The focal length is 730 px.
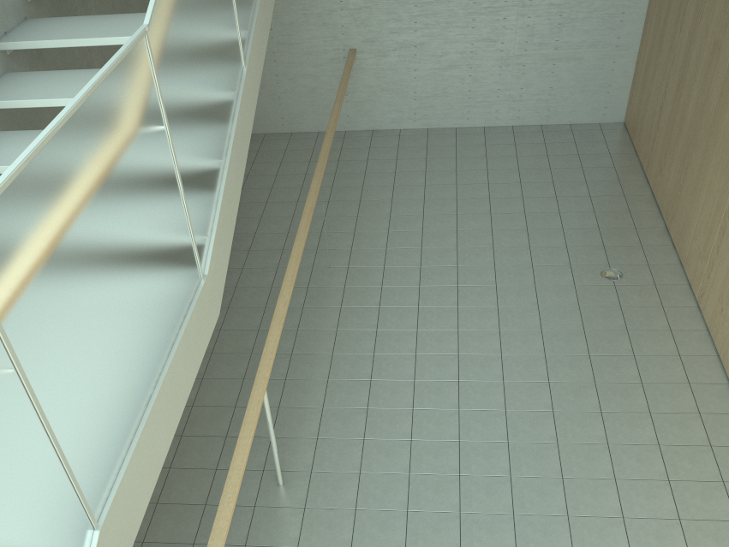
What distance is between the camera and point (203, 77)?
373 centimetres

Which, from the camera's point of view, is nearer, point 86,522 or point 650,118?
point 86,522

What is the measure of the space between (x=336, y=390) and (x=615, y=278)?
8.80ft

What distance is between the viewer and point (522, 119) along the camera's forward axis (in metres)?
9.34

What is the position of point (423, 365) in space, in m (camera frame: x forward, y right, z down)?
(5.57, 0.45, 0.67)

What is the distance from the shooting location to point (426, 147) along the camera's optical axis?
29.5ft

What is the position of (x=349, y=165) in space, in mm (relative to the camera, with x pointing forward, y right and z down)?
(8716, -175, -1114)

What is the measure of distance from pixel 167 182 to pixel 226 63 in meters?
1.21

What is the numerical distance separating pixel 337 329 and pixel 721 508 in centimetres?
312

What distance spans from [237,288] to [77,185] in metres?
4.33

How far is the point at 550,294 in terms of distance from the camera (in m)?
6.30

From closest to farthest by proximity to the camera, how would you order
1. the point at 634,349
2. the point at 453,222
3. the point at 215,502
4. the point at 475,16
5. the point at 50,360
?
the point at 50,360 < the point at 215,502 < the point at 634,349 < the point at 453,222 < the point at 475,16

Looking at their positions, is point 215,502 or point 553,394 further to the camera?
point 553,394

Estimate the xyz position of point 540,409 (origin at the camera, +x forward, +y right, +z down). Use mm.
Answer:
(5069, 1233, 918)

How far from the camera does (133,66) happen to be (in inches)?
113

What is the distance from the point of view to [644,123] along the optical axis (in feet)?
27.3

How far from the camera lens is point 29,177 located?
207 centimetres

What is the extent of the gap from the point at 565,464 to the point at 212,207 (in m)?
2.66

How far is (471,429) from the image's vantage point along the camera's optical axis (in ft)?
16.2

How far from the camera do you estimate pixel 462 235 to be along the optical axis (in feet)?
23.7

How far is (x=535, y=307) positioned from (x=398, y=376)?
1400 millimetres

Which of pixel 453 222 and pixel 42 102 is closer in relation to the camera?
pixel 42 102

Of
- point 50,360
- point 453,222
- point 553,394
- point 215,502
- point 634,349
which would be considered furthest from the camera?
point 453,222
